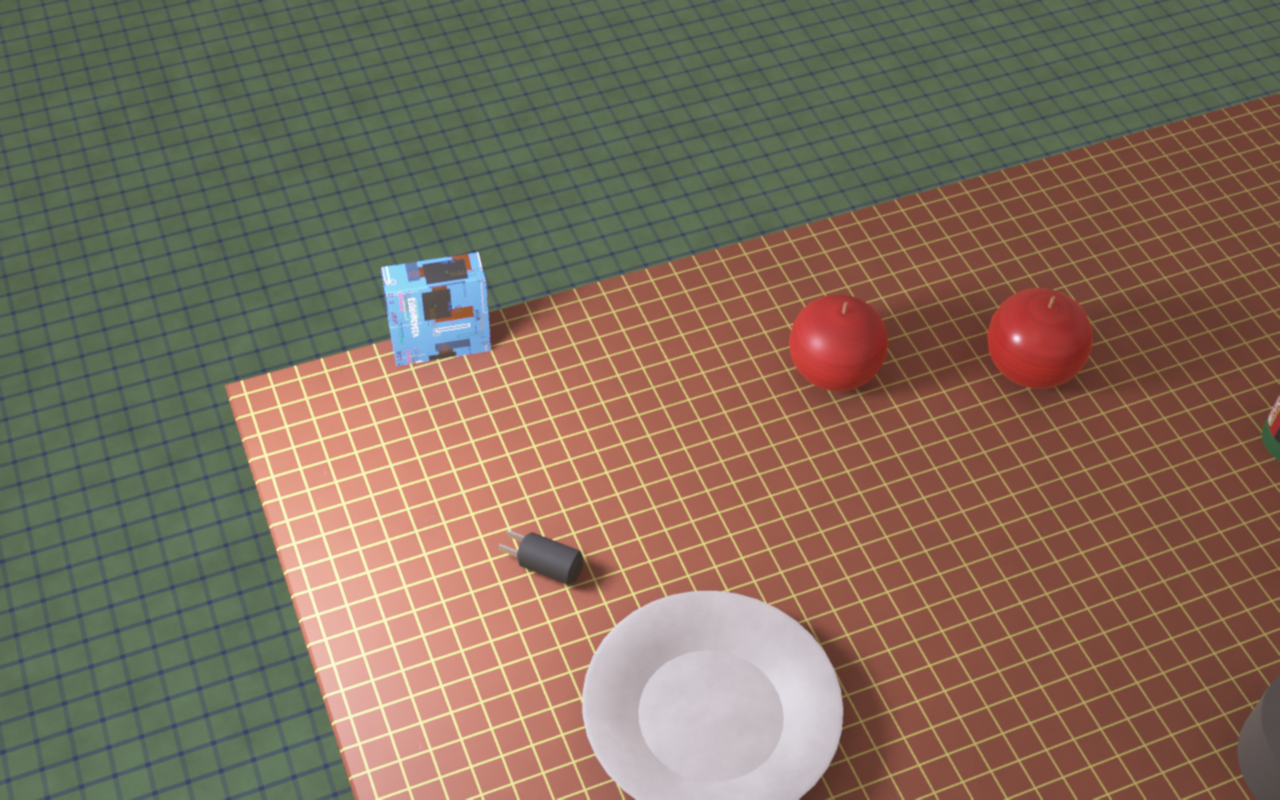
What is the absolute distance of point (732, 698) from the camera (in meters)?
1.072

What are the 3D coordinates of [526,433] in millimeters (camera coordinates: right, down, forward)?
(-84, 25, 1210)

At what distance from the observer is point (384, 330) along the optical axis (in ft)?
7.920

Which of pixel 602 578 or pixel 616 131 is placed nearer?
pixel 602 578

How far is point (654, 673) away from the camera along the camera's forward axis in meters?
1.082

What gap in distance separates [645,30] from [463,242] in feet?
1.961

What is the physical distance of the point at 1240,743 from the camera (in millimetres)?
1059

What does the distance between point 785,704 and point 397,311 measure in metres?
0.403

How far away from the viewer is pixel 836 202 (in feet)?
8.558

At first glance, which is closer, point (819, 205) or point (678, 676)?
point (678, 676)

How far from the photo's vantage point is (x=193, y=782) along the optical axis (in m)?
1.957

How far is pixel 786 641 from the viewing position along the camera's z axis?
3.565 feet

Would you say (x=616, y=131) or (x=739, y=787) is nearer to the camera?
(x=739, y=787)

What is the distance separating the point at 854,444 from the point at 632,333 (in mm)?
196

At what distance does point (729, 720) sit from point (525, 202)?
1633 mm

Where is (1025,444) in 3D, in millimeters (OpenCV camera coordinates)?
(288, 33, 1215)

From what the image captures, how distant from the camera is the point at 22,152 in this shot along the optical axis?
2632mm
